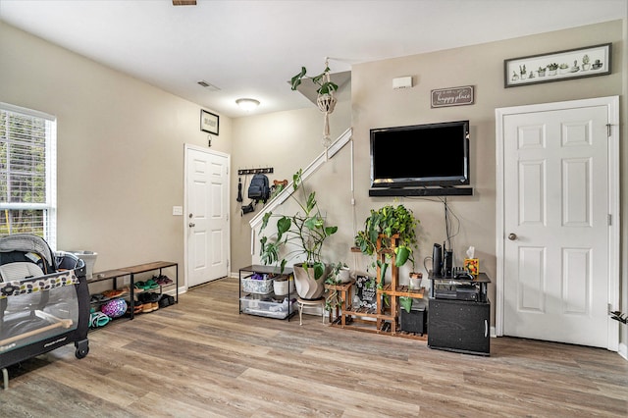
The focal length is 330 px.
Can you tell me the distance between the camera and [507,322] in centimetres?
302

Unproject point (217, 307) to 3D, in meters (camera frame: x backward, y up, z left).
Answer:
(-3.93, -1.18, 1.15)

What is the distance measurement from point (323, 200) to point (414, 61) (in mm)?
1705

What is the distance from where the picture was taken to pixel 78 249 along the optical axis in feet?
11.0

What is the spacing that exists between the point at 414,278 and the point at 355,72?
224 centimetres

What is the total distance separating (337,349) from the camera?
9.07 ft

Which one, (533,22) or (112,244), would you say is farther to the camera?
(112,244)

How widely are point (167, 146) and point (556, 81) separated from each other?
4.39 metres

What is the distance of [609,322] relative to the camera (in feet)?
8.96

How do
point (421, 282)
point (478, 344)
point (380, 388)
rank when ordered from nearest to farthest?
1. point (380, 388)
2. point (478, 344)
3. point (421, 282)

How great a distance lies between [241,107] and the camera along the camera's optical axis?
192 inches

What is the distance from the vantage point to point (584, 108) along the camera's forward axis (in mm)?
2793

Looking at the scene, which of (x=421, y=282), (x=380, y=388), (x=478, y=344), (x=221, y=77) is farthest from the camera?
(x=221, y=77)

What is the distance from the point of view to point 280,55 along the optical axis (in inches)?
133

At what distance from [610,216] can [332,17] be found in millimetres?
2826

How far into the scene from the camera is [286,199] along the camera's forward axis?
12.4ft

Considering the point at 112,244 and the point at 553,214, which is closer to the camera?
the point at 553,214

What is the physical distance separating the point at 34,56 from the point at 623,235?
533cm

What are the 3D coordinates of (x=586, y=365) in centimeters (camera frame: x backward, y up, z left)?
(-247, -117, -204)

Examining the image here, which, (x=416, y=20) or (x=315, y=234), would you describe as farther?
(x=315, y=234)

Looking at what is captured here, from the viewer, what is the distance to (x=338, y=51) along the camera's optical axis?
10.8 feet

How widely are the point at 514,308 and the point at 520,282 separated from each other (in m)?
0.25

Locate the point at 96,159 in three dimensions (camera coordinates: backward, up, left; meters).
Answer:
(-3.55, 0.53, 2.34)
